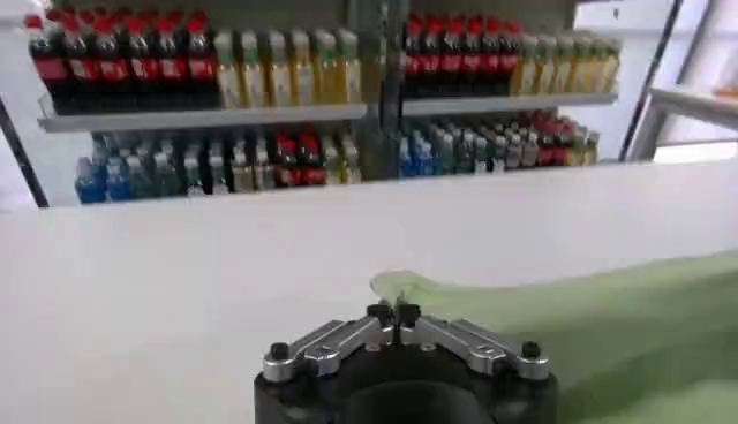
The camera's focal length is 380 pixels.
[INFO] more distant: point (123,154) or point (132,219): point (123,154)
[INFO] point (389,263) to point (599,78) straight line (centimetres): 140
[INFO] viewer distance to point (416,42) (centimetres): 117
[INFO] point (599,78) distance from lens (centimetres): 138
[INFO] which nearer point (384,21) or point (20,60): point (384,21)
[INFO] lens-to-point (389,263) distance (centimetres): 39
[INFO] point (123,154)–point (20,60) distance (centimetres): 56
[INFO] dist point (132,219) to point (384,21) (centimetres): 85
